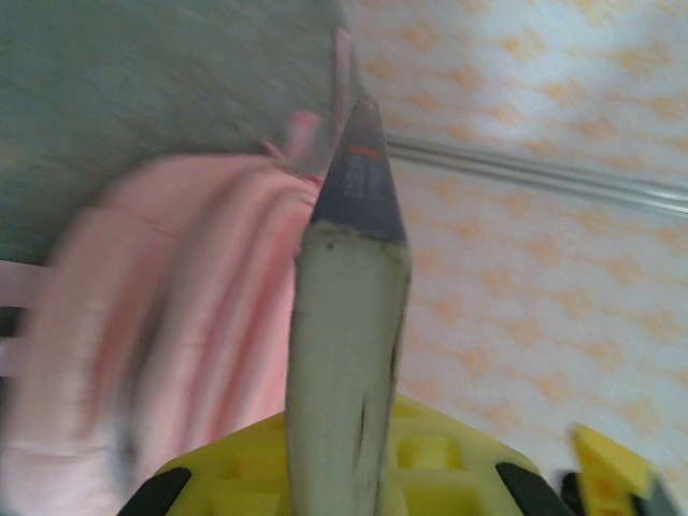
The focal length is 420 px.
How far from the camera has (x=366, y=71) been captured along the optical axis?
0.635 m

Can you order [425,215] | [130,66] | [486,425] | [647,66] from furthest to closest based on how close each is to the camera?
[425,215] → [486,425] → [647,66] → [130,66]

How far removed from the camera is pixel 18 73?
0.688 feet

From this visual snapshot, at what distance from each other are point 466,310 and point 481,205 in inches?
7.45

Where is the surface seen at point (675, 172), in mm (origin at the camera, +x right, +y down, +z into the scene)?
(501, -129, 622)

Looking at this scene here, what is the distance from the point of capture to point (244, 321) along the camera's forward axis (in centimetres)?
28.0

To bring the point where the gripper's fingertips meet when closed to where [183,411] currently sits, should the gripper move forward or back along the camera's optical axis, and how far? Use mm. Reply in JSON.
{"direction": "forward", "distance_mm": 156}

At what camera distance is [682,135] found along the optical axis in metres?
0.547

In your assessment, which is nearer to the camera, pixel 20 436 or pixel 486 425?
pixel 20 436

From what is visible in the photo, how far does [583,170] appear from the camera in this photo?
0.697 metres

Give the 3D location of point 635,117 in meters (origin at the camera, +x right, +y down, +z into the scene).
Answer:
(0.385, -0.183, 0.543)

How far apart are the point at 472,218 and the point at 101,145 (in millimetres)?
624

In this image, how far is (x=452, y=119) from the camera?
0.684m

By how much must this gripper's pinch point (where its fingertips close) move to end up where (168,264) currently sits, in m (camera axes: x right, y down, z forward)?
(-0.101, -0.031, 0.152)

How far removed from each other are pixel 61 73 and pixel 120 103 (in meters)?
0.041

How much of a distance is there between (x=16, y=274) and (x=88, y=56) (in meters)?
0.130

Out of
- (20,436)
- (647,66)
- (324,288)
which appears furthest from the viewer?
(647,66)

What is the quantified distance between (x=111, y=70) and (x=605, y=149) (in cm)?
65.6

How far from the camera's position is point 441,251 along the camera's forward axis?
2.465ft

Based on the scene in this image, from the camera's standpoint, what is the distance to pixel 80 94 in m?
0.241

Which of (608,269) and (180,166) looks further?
(608,269)

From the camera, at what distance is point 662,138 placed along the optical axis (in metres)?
0.561

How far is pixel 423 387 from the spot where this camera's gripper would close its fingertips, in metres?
0.650

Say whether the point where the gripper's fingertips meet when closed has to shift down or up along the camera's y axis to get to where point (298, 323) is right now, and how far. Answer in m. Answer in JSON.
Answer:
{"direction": "up", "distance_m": 0.028}

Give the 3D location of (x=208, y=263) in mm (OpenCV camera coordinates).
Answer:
(-78, 3, 253)

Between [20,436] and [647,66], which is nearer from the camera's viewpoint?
[20,436]

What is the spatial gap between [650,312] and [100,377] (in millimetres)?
747
